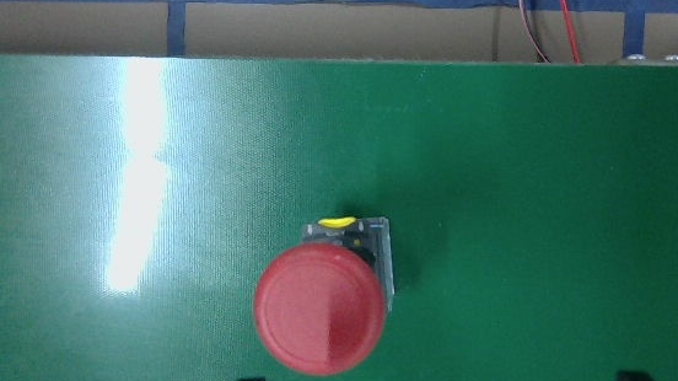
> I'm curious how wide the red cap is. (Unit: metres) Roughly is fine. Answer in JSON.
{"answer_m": 0.04}
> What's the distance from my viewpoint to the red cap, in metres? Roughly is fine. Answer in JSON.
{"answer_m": 0.16}
